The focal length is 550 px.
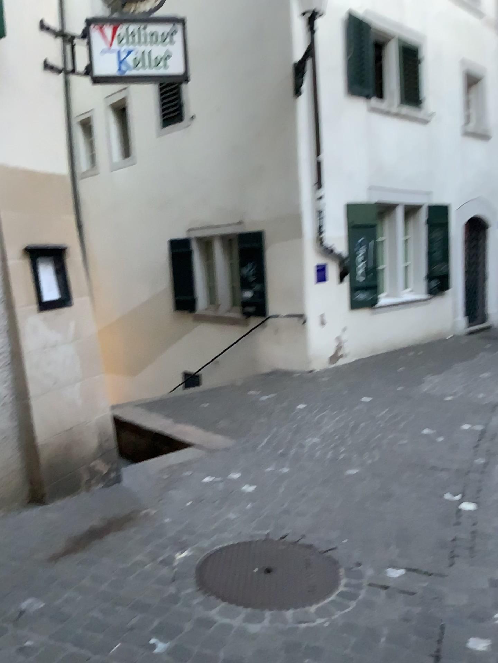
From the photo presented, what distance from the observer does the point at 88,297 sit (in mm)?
4324

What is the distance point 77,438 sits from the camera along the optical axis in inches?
156

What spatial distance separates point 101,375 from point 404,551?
8.95 feet

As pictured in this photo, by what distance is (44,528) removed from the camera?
3.21 m

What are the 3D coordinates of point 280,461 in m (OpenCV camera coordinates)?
(0.26, 1.12, 4.53)

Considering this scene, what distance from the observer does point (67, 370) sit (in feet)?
12.9

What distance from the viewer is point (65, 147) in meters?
4.14

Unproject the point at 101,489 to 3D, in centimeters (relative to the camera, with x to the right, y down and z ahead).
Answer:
(-106, 120, 401)

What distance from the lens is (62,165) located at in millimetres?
4082

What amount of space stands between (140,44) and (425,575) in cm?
389

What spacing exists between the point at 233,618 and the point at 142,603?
1.35ft

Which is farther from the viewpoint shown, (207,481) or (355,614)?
(207,481)

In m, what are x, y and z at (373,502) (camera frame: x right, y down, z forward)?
(0.82, 1.16, 3.61)

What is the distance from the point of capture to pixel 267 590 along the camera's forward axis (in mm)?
2520

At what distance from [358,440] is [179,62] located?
3472 mm

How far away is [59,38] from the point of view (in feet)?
13.0

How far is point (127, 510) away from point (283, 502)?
1.01m

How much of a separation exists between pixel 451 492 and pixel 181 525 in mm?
1846

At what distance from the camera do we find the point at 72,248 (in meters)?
4.03
